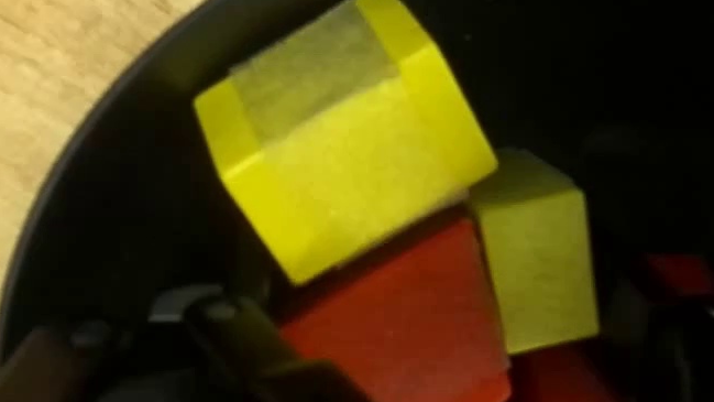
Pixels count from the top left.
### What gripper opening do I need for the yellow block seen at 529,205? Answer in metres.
0.019

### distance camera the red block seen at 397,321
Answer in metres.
0.142

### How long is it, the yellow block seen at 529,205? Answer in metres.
0.038

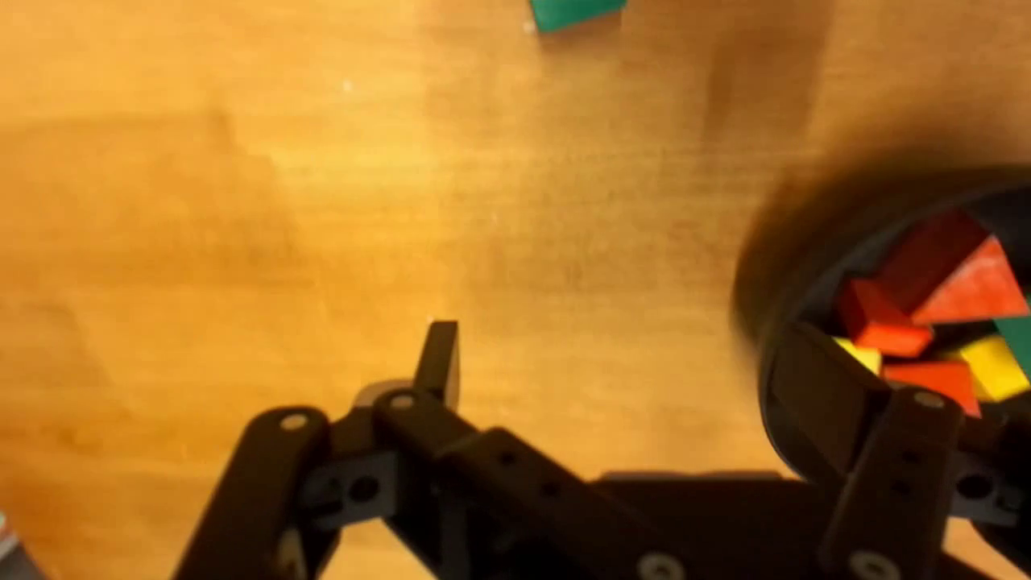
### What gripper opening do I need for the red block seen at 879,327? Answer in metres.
0.024

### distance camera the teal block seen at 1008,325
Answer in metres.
0.264

